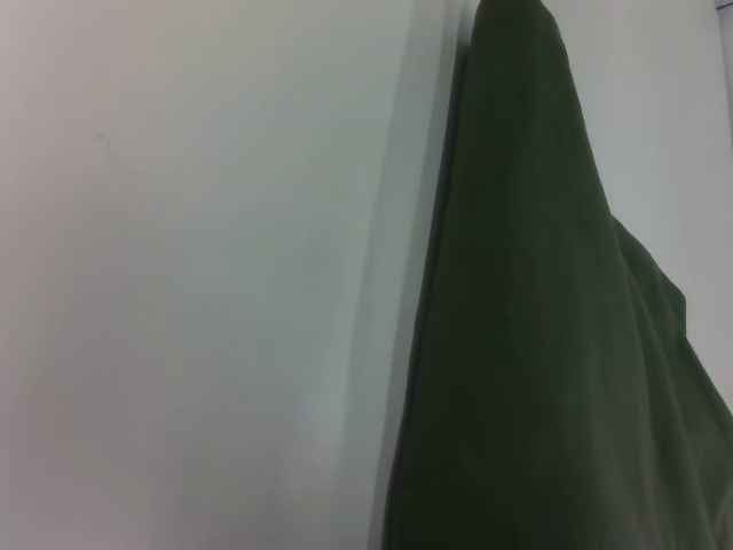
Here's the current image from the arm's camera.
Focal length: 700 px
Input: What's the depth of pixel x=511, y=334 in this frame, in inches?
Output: 7.9 in
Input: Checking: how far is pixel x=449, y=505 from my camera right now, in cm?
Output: 18.5 cm
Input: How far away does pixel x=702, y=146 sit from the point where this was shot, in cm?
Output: 72.7 cm
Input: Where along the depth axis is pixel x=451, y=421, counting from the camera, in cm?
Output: 19.3 cm
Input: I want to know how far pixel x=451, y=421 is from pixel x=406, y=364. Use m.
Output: 0.024 m
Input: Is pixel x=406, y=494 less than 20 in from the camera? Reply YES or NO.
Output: YES
